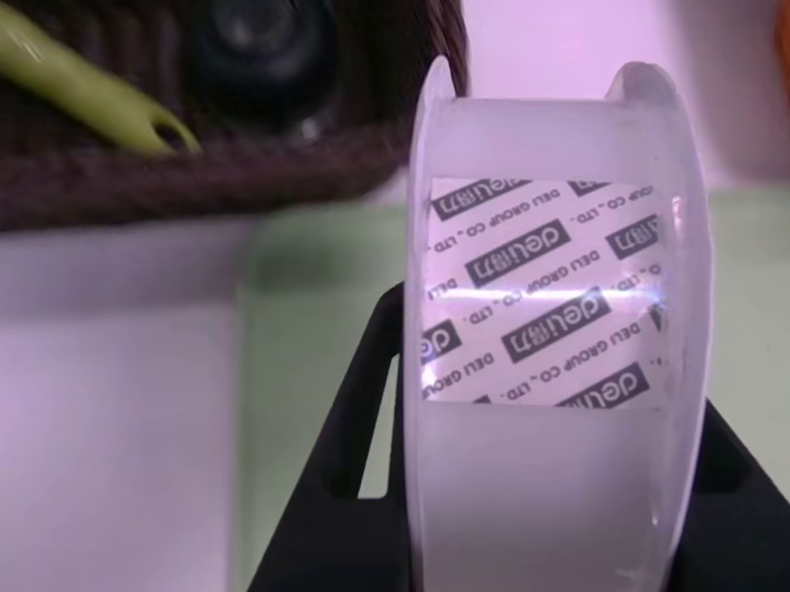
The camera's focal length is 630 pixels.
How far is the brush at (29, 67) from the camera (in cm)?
29.9
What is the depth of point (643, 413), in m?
0.077
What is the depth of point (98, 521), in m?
0.279
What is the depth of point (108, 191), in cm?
22.9
